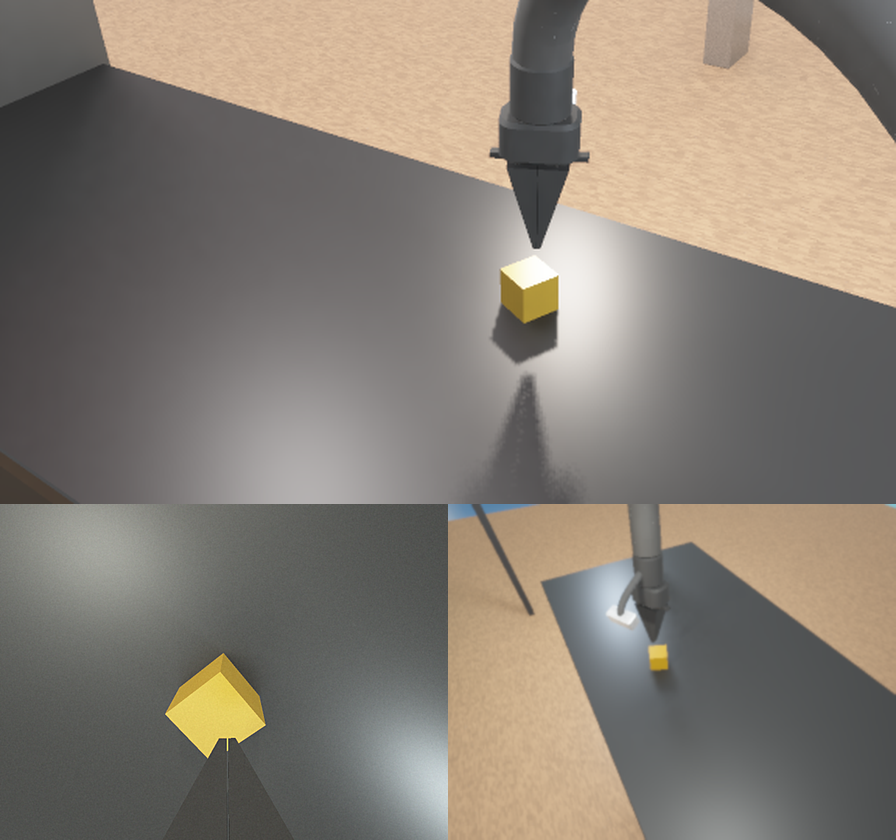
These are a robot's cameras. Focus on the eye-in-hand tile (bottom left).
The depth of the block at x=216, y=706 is 14.8 centimeters.
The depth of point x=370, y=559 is 15.8 centimeters.
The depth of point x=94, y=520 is 15.8 centimeters.
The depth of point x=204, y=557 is 16.2 centimeters.
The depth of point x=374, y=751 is 20.1 centimeters.
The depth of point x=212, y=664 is 17.6 centimeters.
